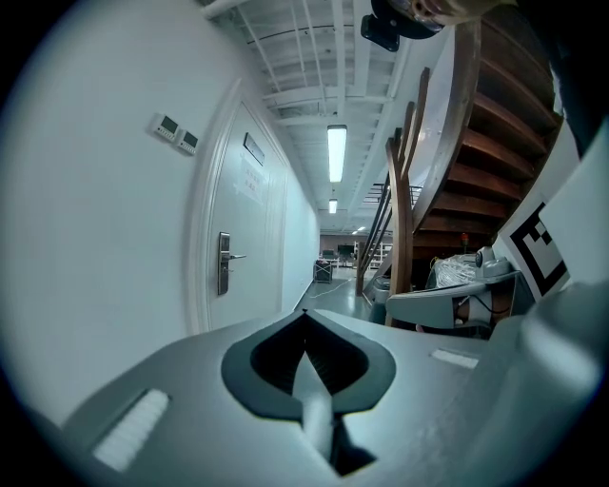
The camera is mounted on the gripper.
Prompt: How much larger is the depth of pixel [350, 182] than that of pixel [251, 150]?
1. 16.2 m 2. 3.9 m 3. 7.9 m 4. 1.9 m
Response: 4.

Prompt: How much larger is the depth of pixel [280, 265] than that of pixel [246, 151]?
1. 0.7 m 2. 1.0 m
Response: 1.

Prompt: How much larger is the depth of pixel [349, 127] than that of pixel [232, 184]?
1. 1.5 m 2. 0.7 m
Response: 2.

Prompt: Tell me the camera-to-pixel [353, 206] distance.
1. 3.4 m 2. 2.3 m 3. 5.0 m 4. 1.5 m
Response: 1.

